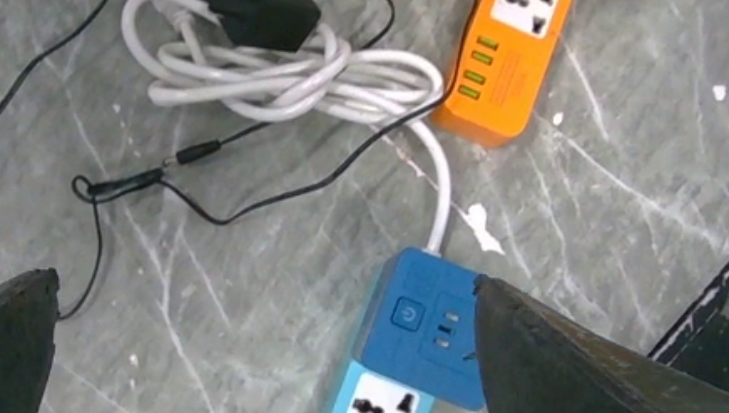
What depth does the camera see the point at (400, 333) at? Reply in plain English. 32.9 centimeters or so.
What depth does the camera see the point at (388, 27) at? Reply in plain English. 40.8 centimeters or so.
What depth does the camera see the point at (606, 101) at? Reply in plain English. 45.8 centimeters or so.
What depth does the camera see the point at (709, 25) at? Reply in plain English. 47.6 centimeters or so.
